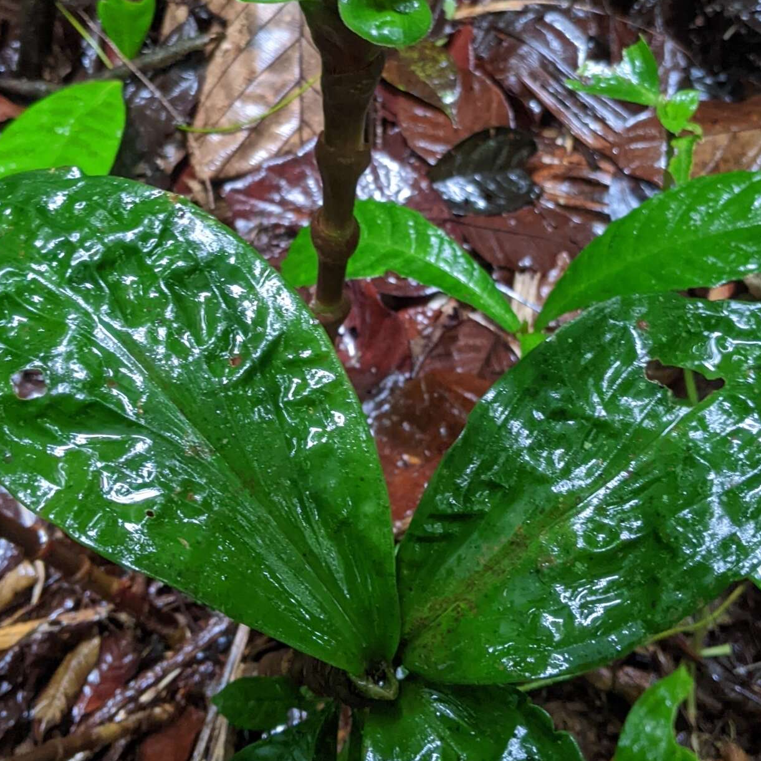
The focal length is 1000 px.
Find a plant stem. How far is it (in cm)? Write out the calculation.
Location: (339, 151)
Edges: (332, 338), (335, 8)
Span in pixels = √((335 − 332)² + (338 − 8)²) = 330 px
True span ≈ 9.7 cm
Depth = focal length × true span / span in pixels = 1000 × 9.7 / 330 = 29.4 cm
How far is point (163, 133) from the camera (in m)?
0.563
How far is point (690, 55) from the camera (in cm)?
59.9
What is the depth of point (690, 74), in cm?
59.5
